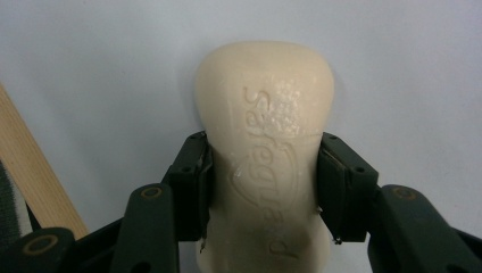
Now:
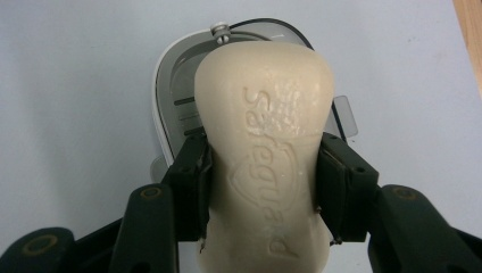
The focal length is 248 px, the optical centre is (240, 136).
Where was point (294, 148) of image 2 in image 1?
moved
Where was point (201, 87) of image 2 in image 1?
moved
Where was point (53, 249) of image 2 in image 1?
on the gripper
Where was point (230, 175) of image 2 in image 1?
moved
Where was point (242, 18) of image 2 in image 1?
out of view
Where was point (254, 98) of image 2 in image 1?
moved
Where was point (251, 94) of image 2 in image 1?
moved
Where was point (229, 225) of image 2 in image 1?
moved
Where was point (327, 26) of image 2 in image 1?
out of view
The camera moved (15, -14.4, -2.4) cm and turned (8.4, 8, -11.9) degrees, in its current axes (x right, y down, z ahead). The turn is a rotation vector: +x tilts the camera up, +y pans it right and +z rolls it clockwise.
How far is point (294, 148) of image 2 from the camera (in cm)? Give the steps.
Match in image 1: it moved, so can't triangulate
Depth by eye ≈ 8.1 cm
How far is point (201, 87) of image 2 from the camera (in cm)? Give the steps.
Match in image 1: it moved, so can't triangulate
Depth by eye ≈ 8.3 cm
